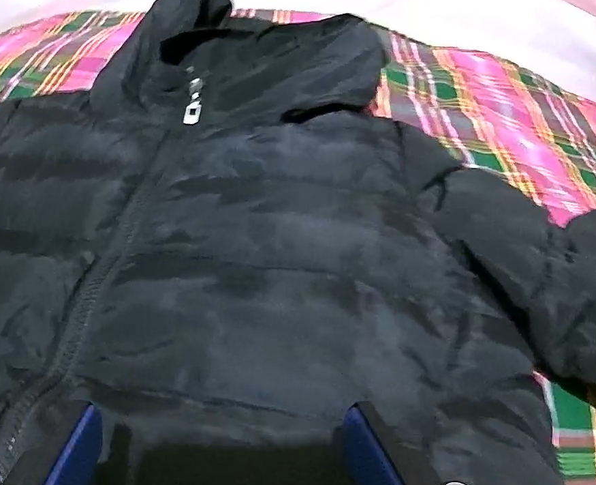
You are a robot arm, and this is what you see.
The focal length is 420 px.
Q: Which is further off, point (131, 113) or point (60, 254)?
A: Point (131, 113).
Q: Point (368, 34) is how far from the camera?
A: ~36.9 cm.
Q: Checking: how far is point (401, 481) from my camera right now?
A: ~7.7 cm.
